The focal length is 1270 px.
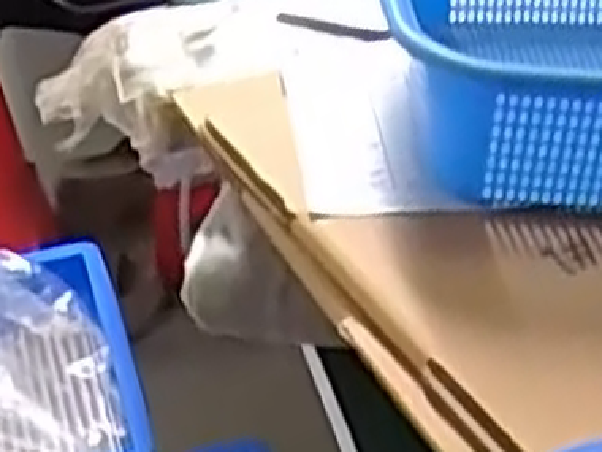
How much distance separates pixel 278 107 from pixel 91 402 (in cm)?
49.0

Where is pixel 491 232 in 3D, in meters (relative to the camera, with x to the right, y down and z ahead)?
(0.076, 0.002, 0.499)

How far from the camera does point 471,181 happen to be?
515 mm

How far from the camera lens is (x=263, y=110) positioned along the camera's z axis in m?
0.586

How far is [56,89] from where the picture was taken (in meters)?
0.729

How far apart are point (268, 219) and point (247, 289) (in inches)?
1.26

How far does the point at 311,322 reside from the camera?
553 mm

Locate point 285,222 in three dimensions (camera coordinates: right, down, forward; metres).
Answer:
(-0.006, -0.001, 0.514)

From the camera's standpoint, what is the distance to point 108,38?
0.720m

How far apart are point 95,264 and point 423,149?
67.7cm

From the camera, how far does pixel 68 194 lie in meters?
1.859

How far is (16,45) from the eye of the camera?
4.642 feet

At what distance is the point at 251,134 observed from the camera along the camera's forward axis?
591mm

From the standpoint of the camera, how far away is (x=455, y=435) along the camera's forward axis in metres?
0.425

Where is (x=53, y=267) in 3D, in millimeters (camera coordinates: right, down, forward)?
(-220, 37, 1153)

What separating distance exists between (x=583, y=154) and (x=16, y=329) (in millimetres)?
706
